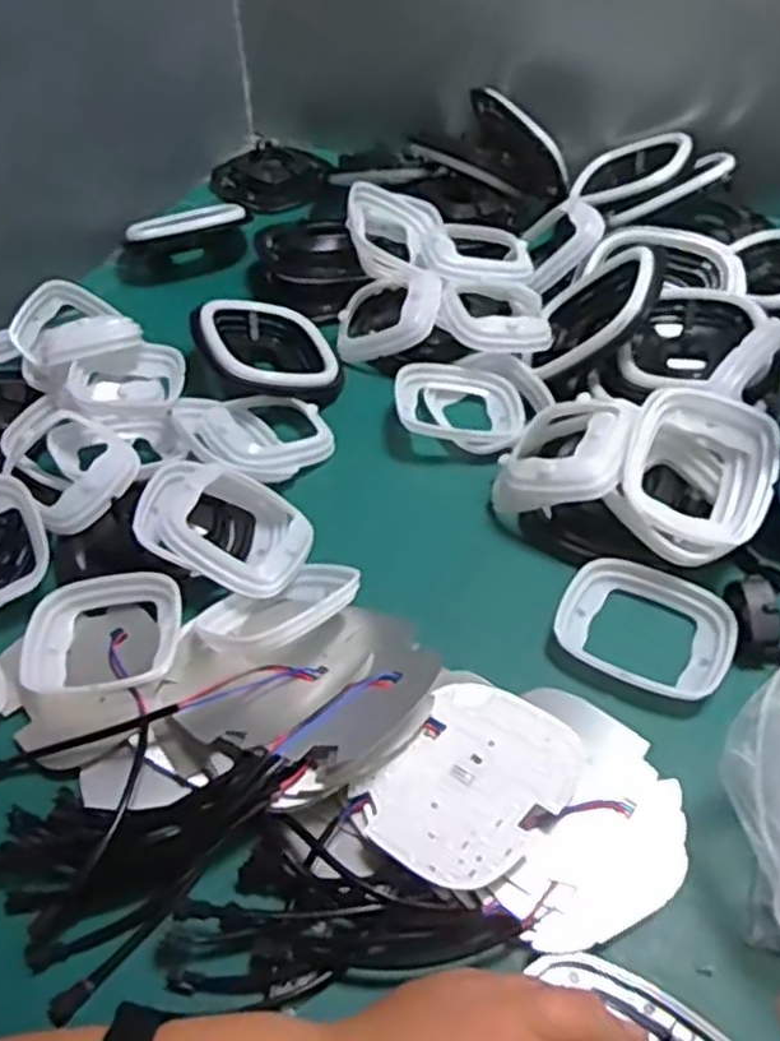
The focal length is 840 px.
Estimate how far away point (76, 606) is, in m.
0.55
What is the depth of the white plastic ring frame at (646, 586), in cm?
54.3
